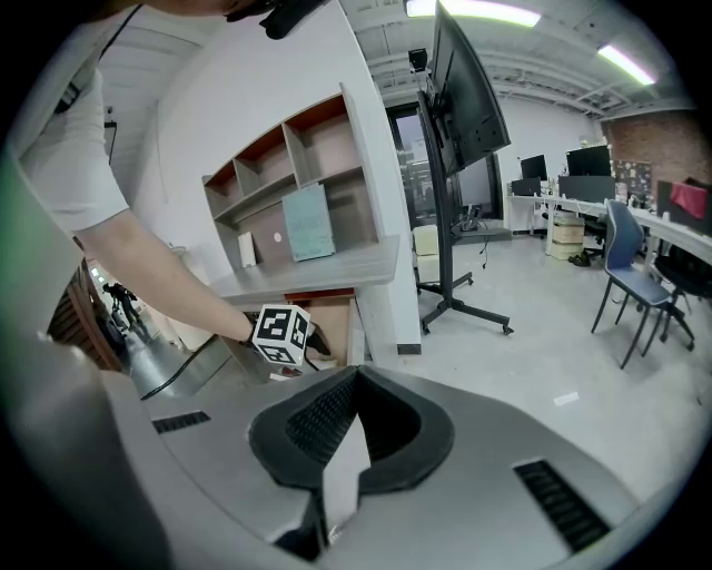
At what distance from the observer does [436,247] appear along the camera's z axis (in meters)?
1.694

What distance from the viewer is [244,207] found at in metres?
0.764

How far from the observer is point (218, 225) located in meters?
0.783

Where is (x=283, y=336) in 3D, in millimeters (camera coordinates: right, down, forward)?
(-107, 77, 224)

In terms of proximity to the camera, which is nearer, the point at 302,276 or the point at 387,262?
the point at 387,262

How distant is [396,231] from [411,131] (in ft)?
11.087

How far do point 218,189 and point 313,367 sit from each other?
3.702ft

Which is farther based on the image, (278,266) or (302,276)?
(278,266)

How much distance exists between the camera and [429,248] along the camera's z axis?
5.645 ft

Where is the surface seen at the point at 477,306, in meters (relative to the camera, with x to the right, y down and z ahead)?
(0.992, 0.194, 1.204)

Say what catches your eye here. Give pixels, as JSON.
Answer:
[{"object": "stand", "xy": [444, 245]}]

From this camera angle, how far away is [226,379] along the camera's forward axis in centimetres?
75.2

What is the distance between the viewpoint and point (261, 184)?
0.729m

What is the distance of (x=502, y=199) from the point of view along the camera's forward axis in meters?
2.419

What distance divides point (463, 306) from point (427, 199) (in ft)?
9.072

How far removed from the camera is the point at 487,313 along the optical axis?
3.127 feet

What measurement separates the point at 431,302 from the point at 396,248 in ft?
3.688

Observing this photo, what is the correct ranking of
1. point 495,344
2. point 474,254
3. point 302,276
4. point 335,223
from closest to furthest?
point 302,276 < point 335,223 < point 495,344 < point 474,254
